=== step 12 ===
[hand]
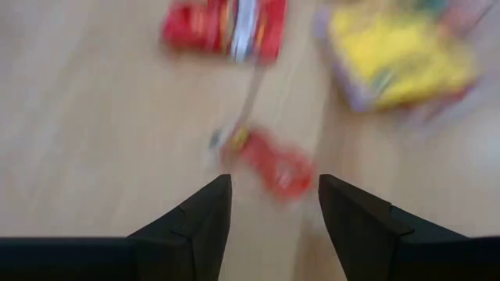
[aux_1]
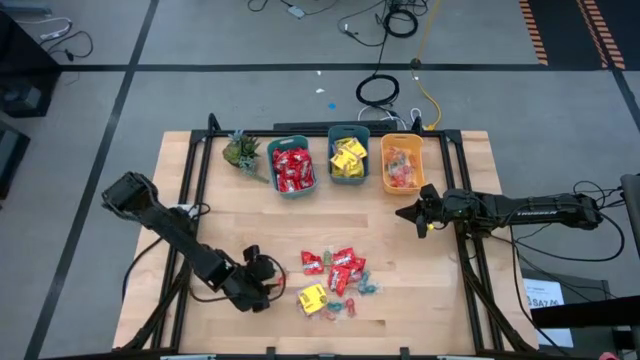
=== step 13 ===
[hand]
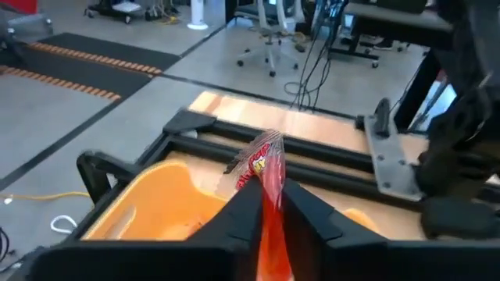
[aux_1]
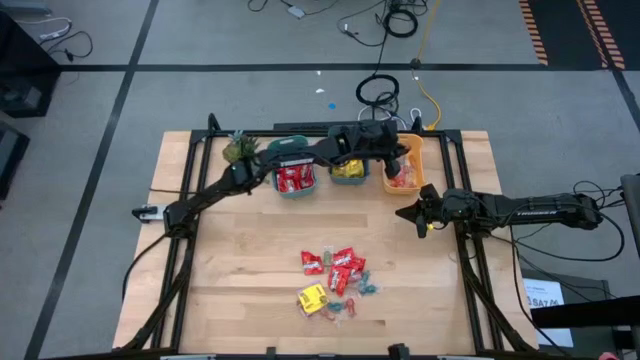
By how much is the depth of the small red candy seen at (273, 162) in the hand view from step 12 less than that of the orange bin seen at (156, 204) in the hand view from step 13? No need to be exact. 83 mm
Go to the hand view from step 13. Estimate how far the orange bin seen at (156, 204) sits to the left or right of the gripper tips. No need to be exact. left 96 mm
